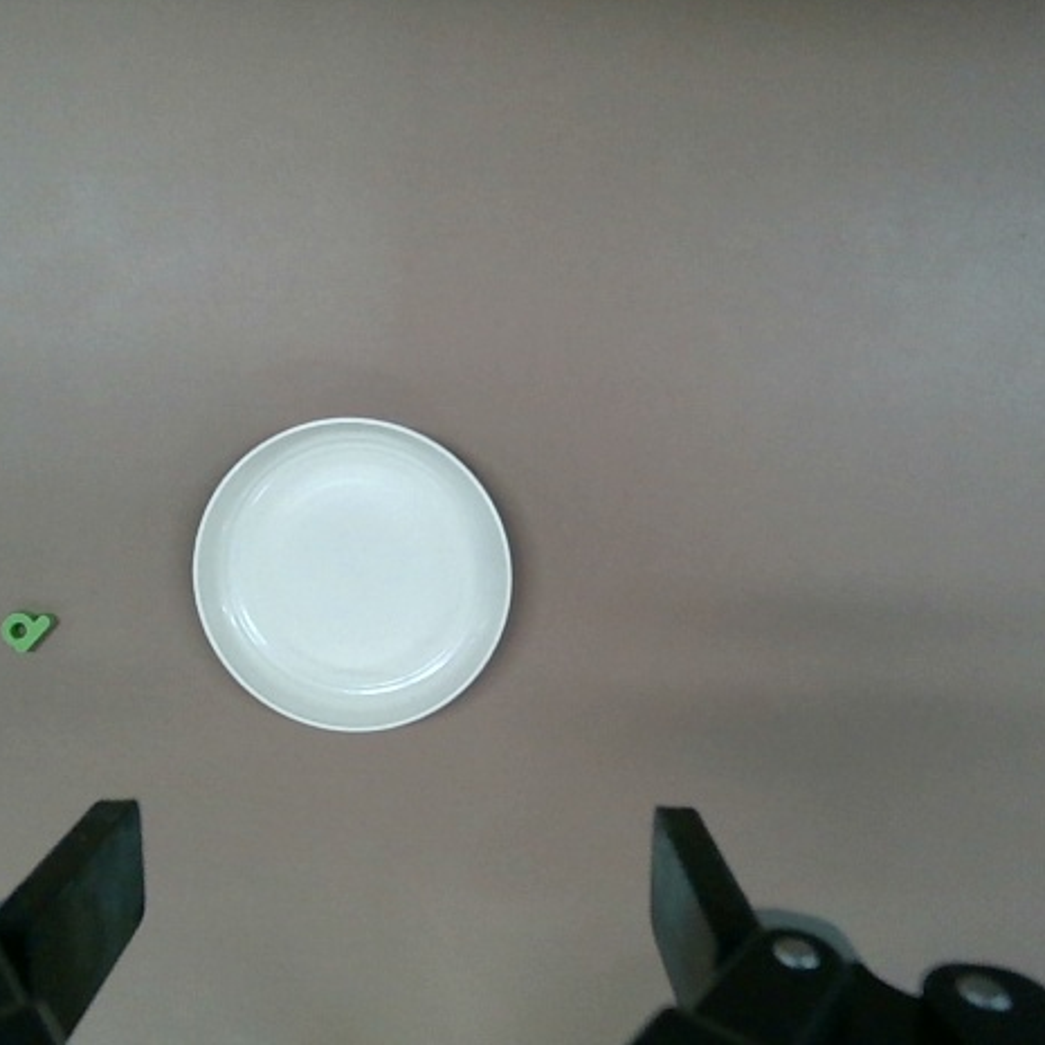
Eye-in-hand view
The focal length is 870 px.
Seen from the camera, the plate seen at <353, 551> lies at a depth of 55.9 cm.
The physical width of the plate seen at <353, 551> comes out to 19.9 cm.
